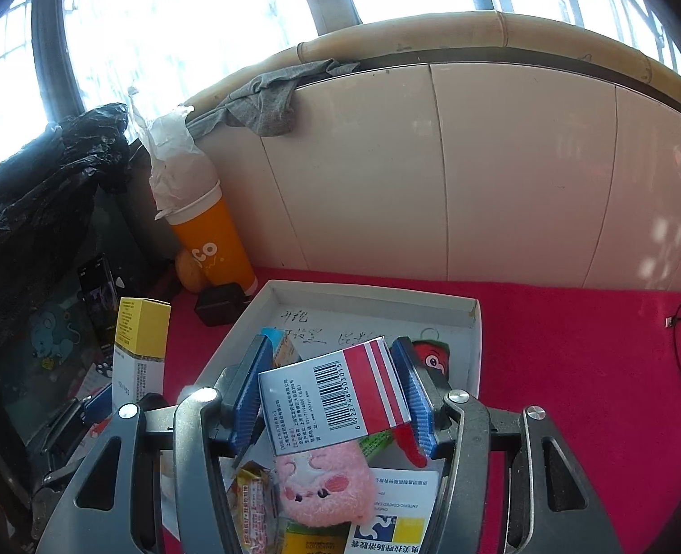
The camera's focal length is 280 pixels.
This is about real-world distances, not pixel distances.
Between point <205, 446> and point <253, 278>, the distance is 35.7 centimeters.
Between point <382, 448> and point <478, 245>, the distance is 23.4 centimeters.
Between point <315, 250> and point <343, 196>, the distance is 9.8 centimeters.
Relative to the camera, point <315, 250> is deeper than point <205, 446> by 32.3 centimeters.
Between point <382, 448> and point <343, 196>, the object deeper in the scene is point <343, 196>.
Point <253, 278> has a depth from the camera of 39.8 centimeters.
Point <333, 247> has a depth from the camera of 36.4 centimeters.
